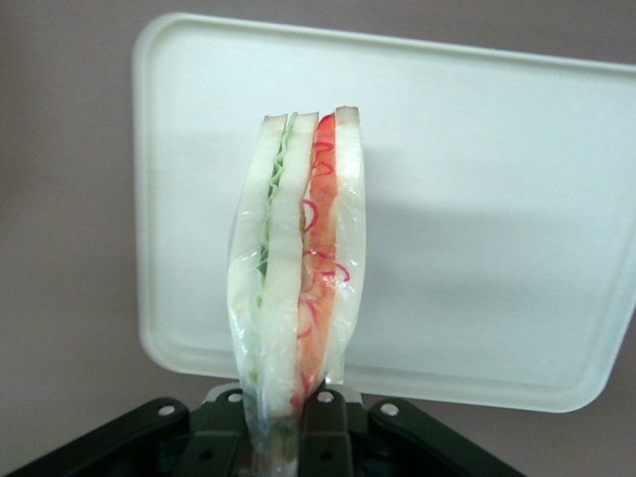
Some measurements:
the tray at [477, 218] distance from viewpoint - 28.2 cm
measured depth of the surface at [459, 14] - 24.7 cm
closer one (the surface at [187, 110], the surface at [461, 341]) - the surface at [187, 110]
